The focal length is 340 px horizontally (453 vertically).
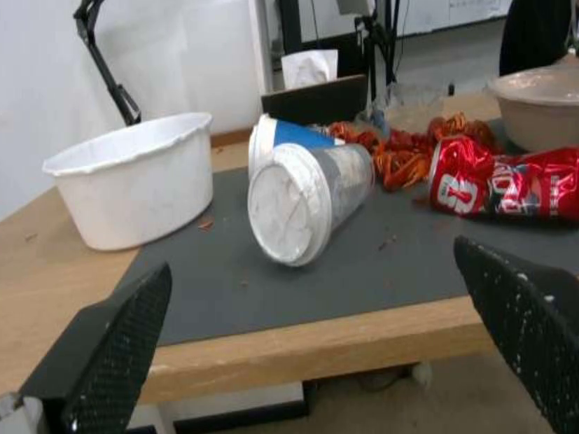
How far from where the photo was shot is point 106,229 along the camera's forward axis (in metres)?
0.417

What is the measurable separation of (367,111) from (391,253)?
42.8cm

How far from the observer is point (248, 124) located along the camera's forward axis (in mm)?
829

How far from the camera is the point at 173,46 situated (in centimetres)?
81.1

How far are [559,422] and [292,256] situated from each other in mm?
247

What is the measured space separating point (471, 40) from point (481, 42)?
0.081 meters

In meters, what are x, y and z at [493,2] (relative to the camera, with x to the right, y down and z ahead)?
(1.435, -1.134, 2.449)

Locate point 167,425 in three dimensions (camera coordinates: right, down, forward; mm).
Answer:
(-396, 508, 1079)

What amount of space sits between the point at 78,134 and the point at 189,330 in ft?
2.520

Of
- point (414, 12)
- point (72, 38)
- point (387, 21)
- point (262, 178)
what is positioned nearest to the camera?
point (262, 178)

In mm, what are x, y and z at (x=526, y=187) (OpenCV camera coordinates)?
(221, -20, 320)

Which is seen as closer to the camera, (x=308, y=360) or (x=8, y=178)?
(x=308, y=360)

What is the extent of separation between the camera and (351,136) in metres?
0.597

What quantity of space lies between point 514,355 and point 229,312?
0.235 meters

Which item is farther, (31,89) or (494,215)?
(31,89)

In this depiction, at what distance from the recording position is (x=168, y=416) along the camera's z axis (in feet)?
3.657

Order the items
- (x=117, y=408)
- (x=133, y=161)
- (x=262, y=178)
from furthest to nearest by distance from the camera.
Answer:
(x=133, y=161) > (x=262, y=178) > (x=117, y=408)

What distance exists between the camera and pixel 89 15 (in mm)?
690

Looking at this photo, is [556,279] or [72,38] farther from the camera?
[72,38]

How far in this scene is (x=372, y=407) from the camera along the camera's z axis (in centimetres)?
122.6

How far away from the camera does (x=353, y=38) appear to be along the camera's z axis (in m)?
2.549

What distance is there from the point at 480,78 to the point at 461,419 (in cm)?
235.6

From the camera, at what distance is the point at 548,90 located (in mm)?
526
